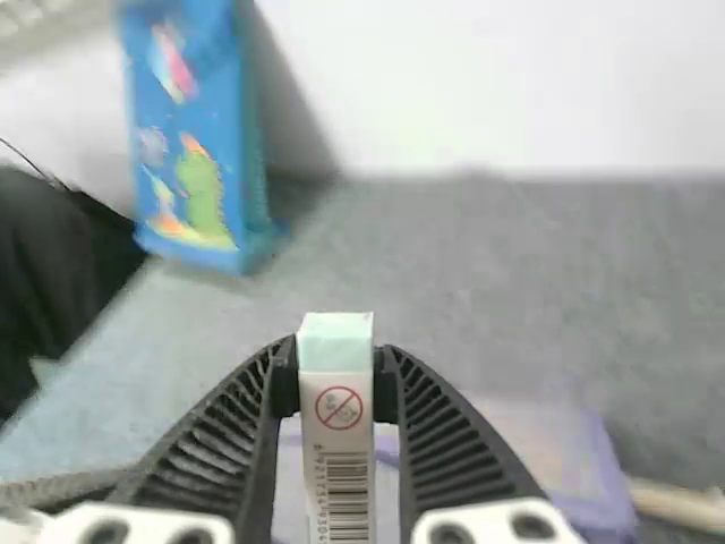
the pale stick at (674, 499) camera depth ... 257 millimetres
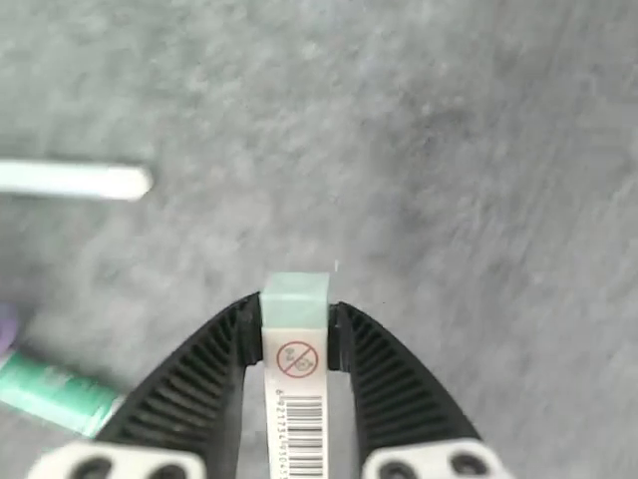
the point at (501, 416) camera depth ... 221 millimetres
